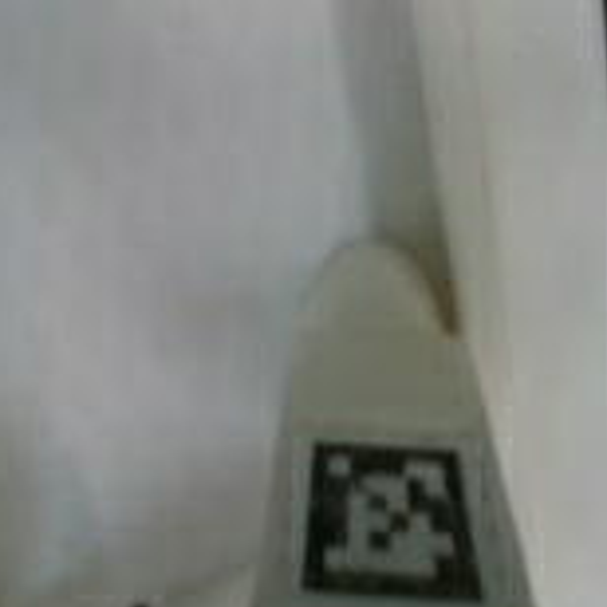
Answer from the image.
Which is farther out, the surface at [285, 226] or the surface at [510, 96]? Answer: surface at [285, 226]
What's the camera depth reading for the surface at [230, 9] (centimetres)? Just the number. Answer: 12.3
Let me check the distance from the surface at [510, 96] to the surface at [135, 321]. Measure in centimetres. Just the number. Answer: 8.2
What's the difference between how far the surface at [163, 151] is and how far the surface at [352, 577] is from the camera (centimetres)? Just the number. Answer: 6.7
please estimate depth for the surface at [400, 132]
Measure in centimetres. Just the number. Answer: 12.5
